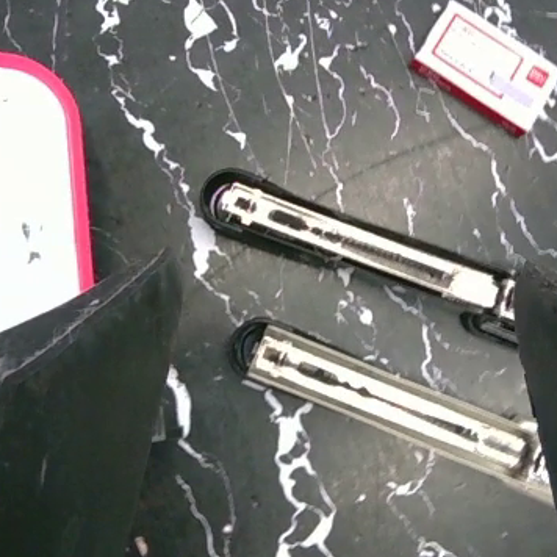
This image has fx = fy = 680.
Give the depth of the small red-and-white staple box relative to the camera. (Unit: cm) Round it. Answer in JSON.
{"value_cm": 34}
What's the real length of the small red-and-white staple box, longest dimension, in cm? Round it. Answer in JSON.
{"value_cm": 7}
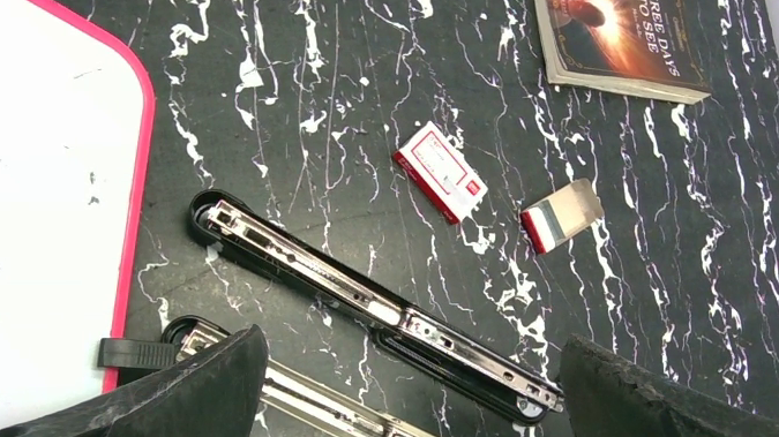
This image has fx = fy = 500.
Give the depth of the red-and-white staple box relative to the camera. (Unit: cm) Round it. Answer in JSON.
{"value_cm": 37}
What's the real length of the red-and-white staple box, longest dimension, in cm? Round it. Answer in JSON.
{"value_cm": 7}
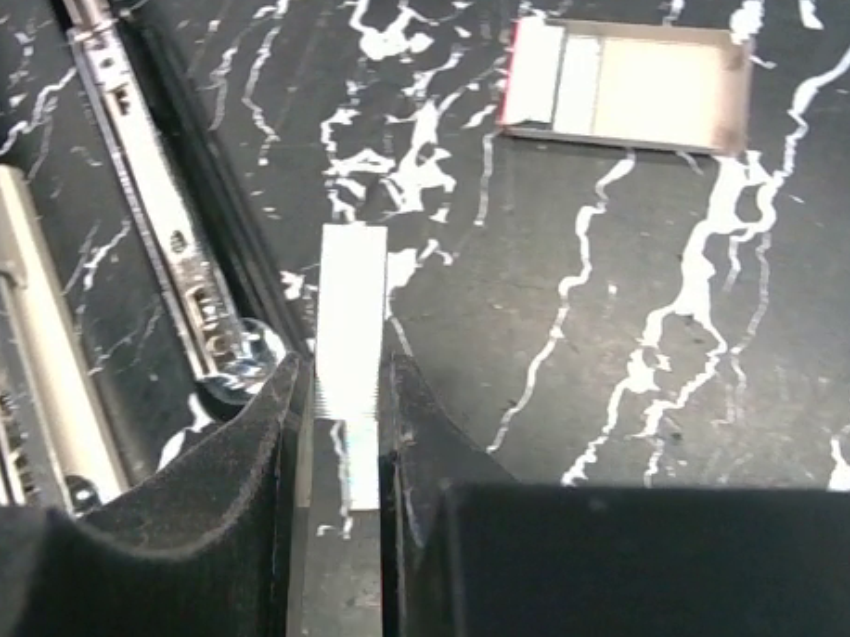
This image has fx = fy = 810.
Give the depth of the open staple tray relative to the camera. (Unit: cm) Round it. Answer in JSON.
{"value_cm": 26}
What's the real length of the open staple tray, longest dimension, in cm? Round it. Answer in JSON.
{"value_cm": 8}
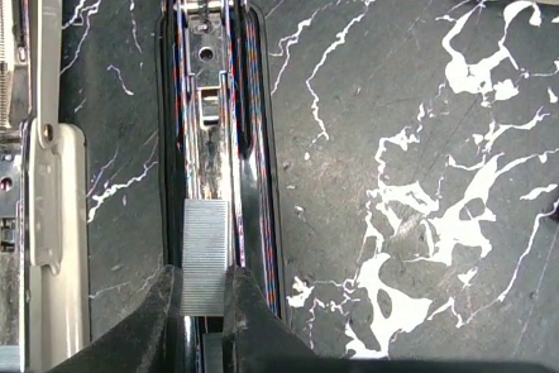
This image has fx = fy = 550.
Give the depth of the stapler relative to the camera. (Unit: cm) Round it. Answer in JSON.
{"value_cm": 16}
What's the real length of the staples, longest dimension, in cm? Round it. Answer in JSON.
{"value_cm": 3}
